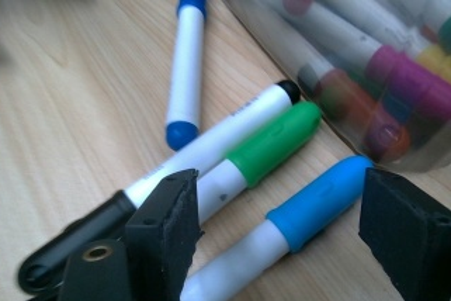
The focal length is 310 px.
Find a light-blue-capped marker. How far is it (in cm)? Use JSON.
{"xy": [297, 221], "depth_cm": 11.1}
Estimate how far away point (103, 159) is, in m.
0.143
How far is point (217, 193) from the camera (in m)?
0.117
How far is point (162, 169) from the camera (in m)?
0.122
